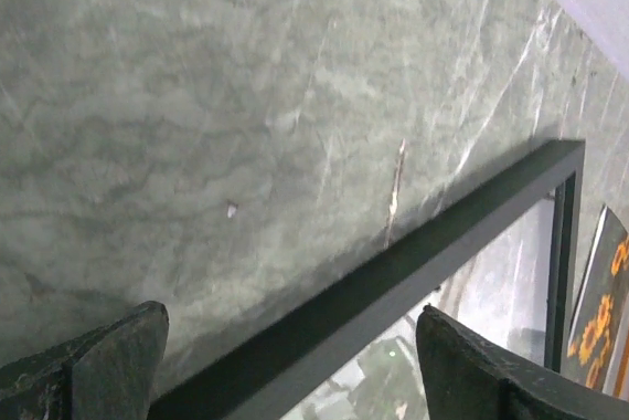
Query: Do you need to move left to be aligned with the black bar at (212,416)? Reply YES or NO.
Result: YES.
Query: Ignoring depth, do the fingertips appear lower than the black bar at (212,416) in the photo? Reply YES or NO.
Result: NO.
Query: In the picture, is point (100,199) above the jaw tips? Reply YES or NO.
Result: YES.
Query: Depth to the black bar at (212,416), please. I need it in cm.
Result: 15.3
